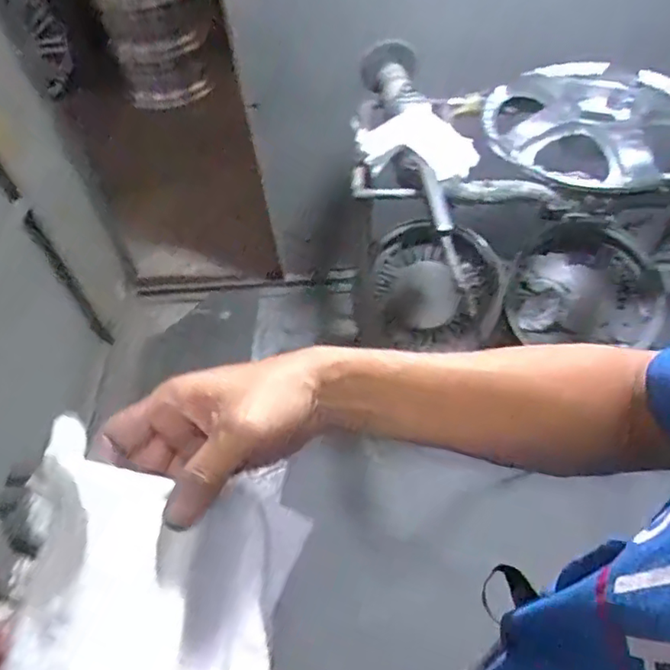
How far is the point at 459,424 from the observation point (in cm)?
41.5

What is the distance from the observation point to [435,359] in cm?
41.4

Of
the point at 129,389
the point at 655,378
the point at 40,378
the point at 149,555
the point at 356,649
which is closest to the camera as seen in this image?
the point at 149,555

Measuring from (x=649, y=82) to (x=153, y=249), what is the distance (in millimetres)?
1411

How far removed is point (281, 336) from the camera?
181.2cm

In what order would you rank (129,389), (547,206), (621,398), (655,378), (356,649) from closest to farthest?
(655,378), (621,398), (547,206), (356,649), (129,389)

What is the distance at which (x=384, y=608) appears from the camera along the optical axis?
51.68 inches

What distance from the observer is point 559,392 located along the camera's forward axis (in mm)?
409

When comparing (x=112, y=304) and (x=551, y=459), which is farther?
(x=112, y=304)

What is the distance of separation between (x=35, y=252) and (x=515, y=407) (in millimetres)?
1335

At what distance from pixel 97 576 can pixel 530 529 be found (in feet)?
3.906

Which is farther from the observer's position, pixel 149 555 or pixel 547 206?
pixel 547 206

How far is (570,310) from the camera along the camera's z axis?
1.365 meters

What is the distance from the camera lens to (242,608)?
390 mm

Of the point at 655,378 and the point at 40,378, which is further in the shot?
the point at 40,378

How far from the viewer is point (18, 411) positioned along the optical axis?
1432 mm

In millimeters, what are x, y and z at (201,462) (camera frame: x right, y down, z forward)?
(-76, 73, 337)

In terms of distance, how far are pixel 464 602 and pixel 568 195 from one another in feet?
2.966

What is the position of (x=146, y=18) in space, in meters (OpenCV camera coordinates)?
(-0.628, -1.051, 1.944)

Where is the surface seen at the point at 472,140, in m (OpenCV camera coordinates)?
(0.257, -0.364, 1.089)

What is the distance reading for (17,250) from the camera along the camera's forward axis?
4.483 ft

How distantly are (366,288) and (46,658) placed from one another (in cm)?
143.3

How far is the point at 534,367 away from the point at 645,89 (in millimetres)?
959
